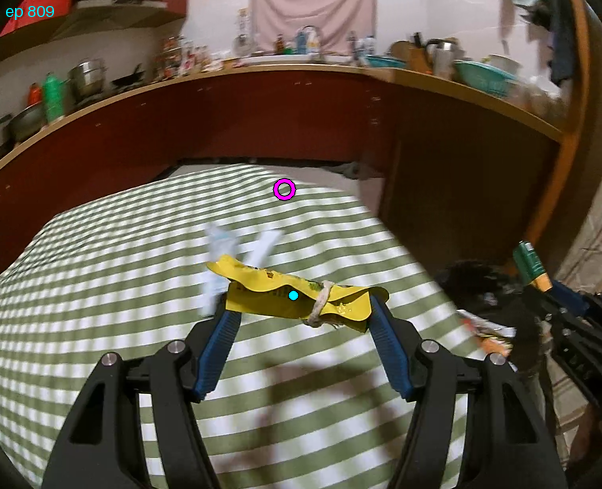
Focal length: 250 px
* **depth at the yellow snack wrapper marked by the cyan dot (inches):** 4.5
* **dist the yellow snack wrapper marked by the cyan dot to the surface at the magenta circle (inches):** 10.2
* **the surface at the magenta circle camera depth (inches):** 13.8
